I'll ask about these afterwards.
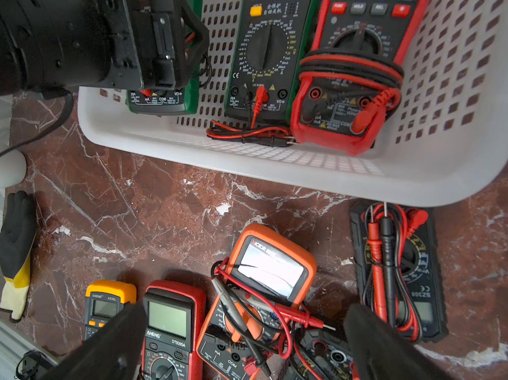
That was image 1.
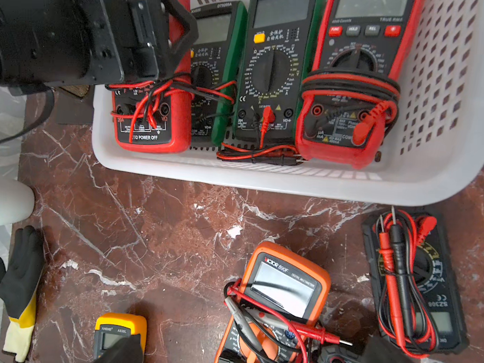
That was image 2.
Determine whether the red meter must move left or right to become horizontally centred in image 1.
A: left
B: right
B: right
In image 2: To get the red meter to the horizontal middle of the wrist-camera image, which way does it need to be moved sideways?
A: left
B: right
A: left
